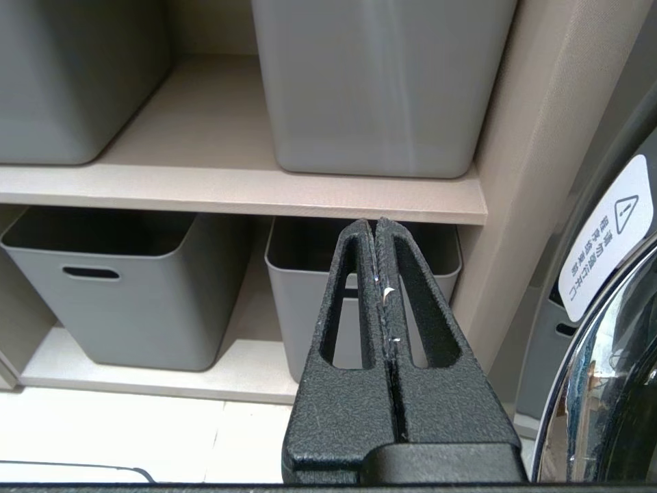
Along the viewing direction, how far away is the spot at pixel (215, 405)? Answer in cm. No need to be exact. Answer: 79cm
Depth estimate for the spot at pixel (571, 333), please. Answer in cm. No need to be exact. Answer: 28cm
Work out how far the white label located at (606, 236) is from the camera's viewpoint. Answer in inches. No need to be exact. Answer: 9in
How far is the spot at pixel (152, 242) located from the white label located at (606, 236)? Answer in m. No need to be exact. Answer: 0.83m
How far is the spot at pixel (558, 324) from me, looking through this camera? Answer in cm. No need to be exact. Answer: 29cm
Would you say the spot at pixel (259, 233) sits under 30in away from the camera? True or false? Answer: false
